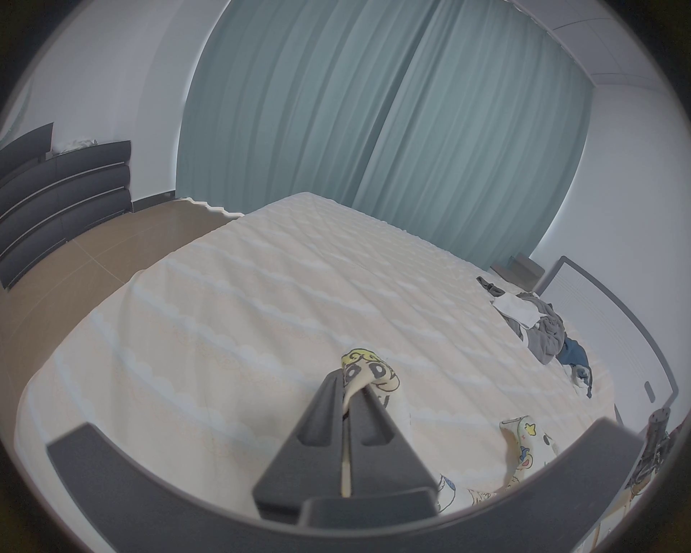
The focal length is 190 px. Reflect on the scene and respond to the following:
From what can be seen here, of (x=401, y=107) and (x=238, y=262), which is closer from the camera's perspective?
(x=238, y=262)

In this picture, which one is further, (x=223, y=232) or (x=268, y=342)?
(x=223, y=232)

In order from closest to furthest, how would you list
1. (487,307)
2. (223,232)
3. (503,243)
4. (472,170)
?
(223,232)
(487,307)
(472,170)
(503,243)

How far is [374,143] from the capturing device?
102.9cm

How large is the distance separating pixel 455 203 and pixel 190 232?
1.868 meters

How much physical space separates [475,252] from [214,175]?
7.382 feet

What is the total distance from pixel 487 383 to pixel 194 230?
5.342ft

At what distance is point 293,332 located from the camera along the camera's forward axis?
22.6 centimetres

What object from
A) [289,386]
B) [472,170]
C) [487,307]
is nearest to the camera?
[289,386]

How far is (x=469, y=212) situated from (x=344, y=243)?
118.5cm

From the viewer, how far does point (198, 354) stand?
0.154 m

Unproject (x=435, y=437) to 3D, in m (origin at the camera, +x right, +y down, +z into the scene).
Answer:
(0.104, 0.185, 0.158)

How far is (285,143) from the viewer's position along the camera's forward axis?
1081 mm

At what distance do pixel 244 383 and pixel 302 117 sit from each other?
1.430 m

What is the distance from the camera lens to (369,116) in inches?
37.12

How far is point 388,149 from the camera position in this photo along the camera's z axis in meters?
1.043

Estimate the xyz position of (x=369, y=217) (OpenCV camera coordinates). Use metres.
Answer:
(0.125, -0.303, 0.947)

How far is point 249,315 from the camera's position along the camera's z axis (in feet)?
0.727

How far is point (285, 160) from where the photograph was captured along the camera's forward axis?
1.141 metres

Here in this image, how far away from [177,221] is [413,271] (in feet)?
5.338

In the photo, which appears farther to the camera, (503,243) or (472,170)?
(503,243)

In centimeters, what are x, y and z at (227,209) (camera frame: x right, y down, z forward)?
(-101.3, -57.6, 139.6)

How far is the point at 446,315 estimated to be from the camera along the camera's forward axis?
38.4cm
